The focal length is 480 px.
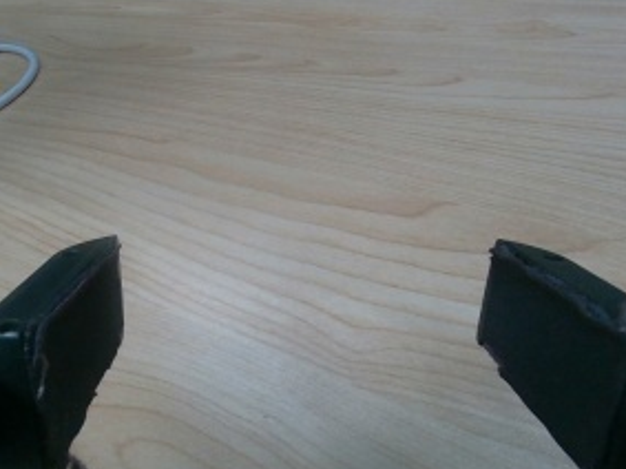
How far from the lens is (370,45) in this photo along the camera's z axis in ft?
0.965

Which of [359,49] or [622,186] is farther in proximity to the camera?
[359,49]

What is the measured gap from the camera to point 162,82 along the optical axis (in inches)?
11.05

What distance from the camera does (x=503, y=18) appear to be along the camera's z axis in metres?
0.305

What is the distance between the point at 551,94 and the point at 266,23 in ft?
0.616

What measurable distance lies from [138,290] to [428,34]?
231 mm

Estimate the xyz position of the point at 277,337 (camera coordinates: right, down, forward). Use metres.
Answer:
(-0.011, 0.032, 0.150)

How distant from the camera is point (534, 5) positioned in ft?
1.031

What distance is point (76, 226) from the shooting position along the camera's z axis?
19.2 centimetres

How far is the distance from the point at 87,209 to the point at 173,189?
3.9 centimetres

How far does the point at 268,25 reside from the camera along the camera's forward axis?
0.328m

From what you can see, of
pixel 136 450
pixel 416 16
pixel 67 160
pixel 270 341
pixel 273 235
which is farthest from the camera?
pixel 416 16

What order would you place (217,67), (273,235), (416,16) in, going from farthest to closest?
(416,16) > (217,67) > (273,235)

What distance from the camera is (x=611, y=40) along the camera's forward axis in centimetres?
27.4

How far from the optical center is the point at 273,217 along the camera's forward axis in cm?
19.0

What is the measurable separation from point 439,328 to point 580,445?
76 millimetres

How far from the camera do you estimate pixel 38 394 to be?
60mm

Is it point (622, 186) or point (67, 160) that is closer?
point (622, 186)

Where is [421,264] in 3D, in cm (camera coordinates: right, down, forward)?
(3.6, 1.0, 16.9)

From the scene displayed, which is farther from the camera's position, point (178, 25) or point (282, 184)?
point (178, 25)

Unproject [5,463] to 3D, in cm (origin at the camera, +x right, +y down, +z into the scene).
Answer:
(-4.4, 3.3, 6.2)

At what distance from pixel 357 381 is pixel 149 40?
0.949 ft
